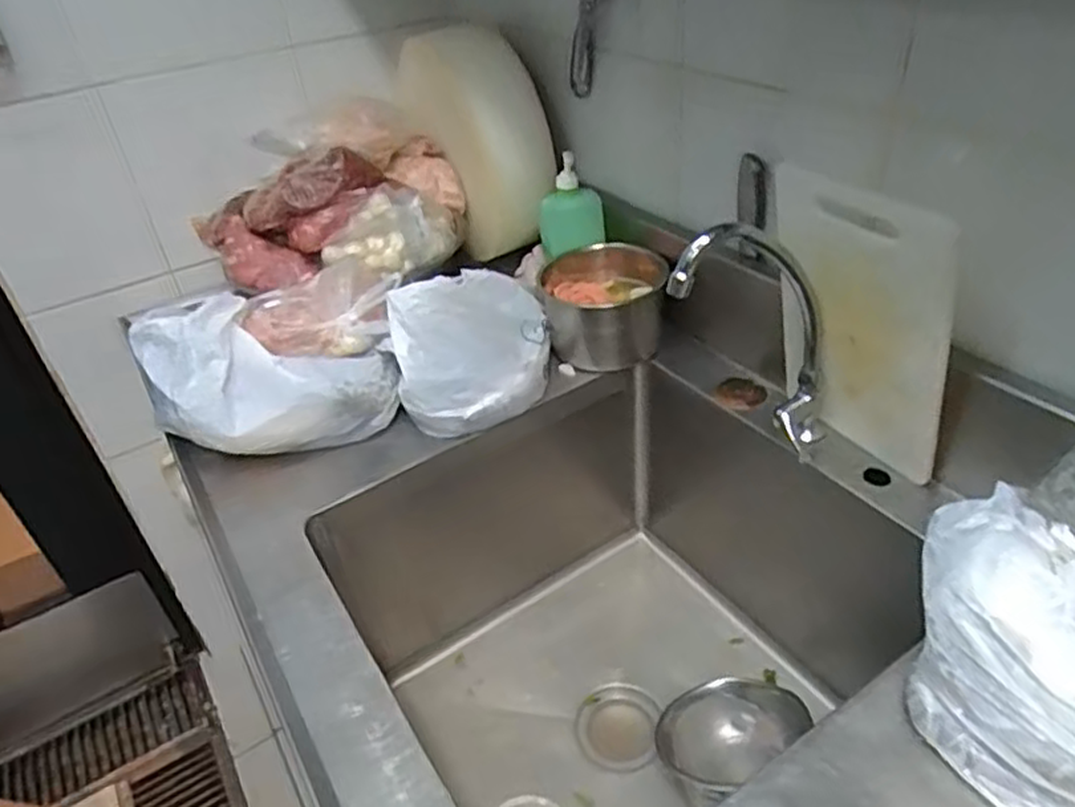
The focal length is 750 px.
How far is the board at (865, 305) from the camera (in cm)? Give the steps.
Opposite edges: (782, 163), (921, 484)
True span ≈ 36.1 cm
Apparent span = √((921 - 782)² + (484 - 163)²) = 350 px
Distance = focal length · true span / apparent span = 750 · 36.1 / 350 = 77.4 cm
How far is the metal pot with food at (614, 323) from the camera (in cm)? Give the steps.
Opposite edges: (538, 278), (668, 278)
True span ≈ 18.5 cm
Apparent span = 668 - 538 = 130 px
Distance = focal length · true span / apparent span = 750 · 18.5 / 130 = 106.7 cm
